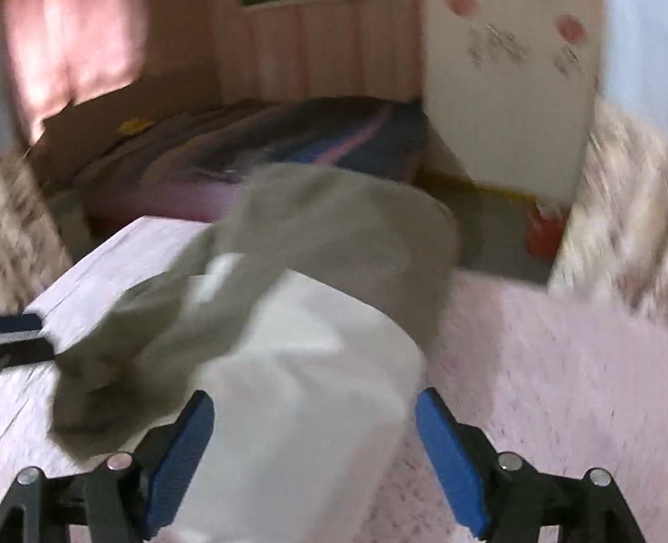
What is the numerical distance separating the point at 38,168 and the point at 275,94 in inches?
91.03

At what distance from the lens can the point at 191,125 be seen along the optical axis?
231.1cm

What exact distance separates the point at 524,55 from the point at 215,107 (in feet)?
9.020

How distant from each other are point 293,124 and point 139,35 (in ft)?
6.102

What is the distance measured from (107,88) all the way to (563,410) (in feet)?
10.270

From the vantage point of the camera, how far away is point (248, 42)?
2.814 m

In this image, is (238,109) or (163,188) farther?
(238,109)

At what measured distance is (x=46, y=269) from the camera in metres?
1.012

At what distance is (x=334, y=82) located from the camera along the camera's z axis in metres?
2.866

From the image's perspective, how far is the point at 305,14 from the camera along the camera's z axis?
8.199 feet

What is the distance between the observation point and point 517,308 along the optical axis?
0.323 meters

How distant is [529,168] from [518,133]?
0.276m

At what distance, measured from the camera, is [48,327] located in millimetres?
351

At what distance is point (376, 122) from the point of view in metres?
1.954

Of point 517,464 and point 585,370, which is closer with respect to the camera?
point 517,464

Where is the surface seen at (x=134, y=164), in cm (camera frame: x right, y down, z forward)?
(-114.3, -64.7, 168.6)

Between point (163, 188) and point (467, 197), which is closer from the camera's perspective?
point (163, 188)

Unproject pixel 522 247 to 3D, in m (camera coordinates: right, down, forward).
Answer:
(1.112, -0.160, 1.807)

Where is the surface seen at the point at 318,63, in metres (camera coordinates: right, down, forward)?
(-0.114, -1.953, 2.791)

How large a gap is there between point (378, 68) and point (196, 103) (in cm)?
179.9

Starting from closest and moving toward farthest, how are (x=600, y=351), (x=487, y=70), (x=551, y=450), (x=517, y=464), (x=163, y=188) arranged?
1. (x=517, y=464)
2. (x=551, y=450)
3. (x=600, y=351)
4. (x=163, y=188)
5. (x=487, y=70)

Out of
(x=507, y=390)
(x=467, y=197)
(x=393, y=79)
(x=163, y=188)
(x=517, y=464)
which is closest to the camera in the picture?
(x=517, y=464)

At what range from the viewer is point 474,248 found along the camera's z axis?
1794 mm
